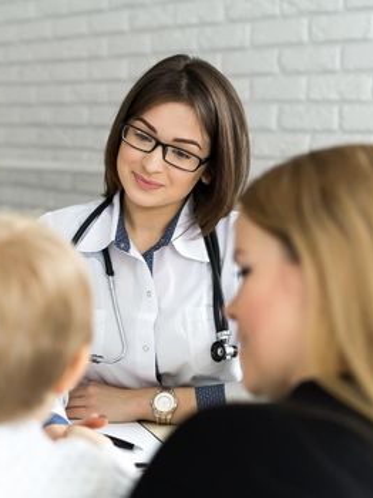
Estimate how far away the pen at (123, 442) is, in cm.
132.3
